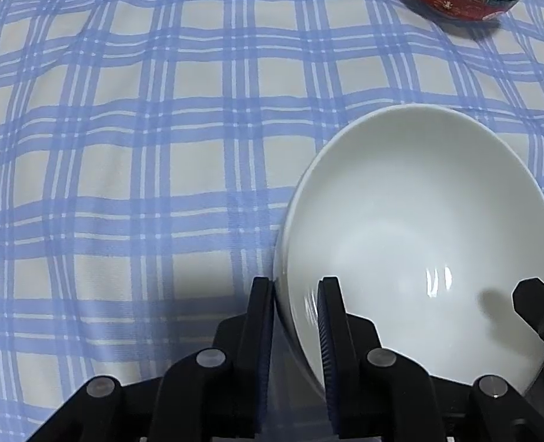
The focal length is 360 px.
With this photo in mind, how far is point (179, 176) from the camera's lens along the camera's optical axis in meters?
0.179

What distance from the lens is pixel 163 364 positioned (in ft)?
0.511

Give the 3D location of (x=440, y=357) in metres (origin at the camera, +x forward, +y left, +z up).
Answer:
(0.154, -0.080, -0.068)

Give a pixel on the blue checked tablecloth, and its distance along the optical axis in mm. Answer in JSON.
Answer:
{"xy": [155, 106], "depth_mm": 188}

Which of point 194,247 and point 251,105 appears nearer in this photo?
point 194,247

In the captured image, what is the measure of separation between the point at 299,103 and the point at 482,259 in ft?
0.431

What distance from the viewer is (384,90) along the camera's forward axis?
0.652 ft

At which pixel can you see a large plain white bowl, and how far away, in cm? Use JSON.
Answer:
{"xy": [421, 236], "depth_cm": 17.0}

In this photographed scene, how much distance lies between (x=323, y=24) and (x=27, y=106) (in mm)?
200

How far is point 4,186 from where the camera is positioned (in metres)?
0.168

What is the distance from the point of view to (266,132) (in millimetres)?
190

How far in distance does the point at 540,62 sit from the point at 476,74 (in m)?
0.102

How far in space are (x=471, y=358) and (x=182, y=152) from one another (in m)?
0.179

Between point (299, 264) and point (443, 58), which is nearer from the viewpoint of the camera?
point (299, 264)

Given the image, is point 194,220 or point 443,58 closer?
point 194,220

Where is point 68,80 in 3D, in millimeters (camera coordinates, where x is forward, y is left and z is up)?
(184, 126, 82)

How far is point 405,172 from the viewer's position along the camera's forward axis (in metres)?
0.157

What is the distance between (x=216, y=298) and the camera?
166mm

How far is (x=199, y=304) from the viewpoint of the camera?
16.5 centimetres
